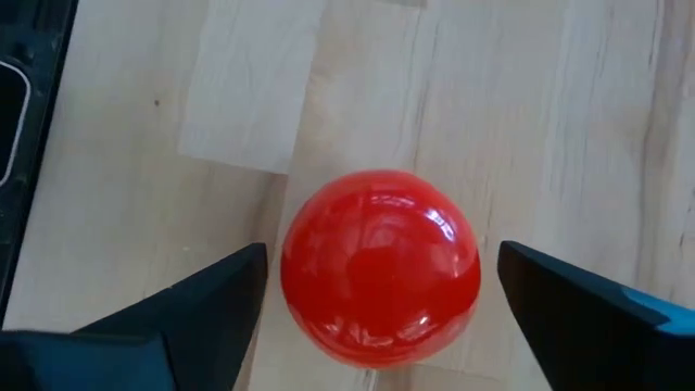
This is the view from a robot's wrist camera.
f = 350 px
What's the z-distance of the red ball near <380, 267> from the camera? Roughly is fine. Roughly 3 in.
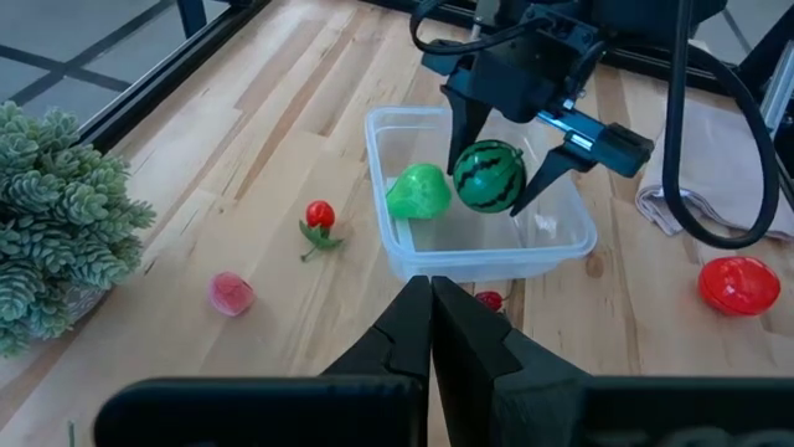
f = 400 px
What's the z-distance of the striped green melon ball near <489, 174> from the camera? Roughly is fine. Roughly 12 in.
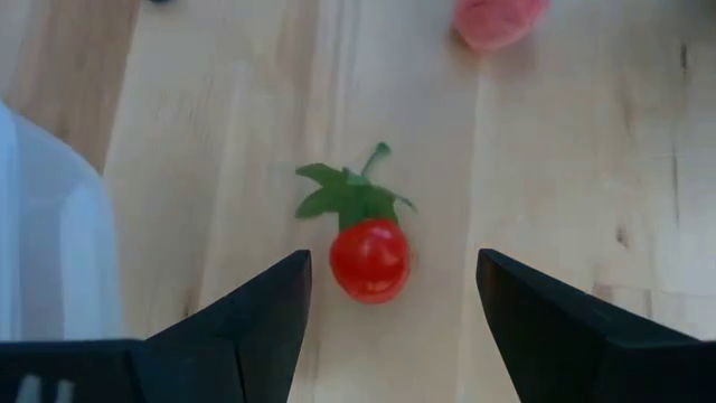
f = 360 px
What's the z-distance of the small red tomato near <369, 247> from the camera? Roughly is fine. Roughly 4 in.
